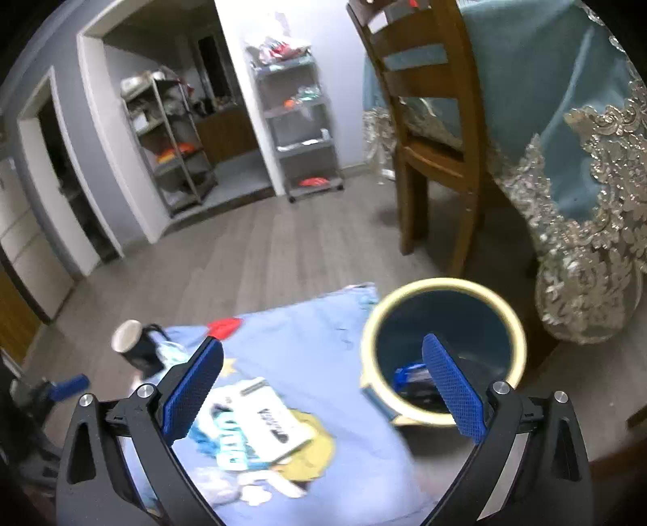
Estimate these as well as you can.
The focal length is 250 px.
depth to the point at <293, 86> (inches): 45
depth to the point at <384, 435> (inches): 11
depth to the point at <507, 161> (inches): 13
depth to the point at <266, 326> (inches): 18
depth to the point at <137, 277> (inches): 51
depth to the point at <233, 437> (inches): 11
